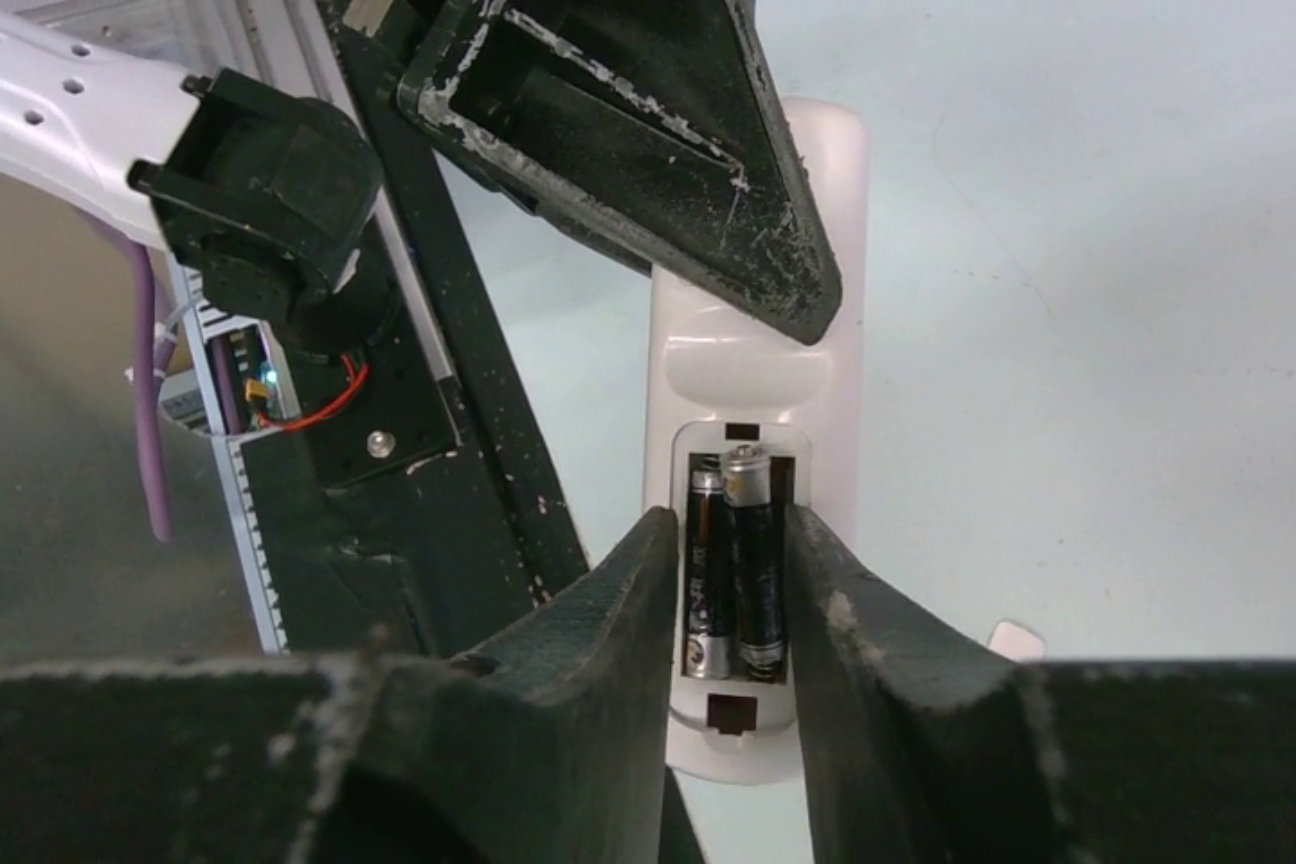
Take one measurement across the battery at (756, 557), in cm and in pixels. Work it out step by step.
True size ≈ 4.5 cm
Edge pixels: (745, 445), (768, 679)
Apparent size = √((768 − 745)² + (679 − 445)²) = 235 px
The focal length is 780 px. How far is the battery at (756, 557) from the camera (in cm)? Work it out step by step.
Depth = focal length × true size / apparent size = 780 × 4.5 / 235 = 14.9 cm
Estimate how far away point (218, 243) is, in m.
0.314
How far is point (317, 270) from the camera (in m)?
0.325
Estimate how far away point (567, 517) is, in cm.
41.6
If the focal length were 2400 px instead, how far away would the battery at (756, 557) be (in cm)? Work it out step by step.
Depth = focal length × true size / apparent size = 2400 × 4.5 / 235 = 46.0 cm
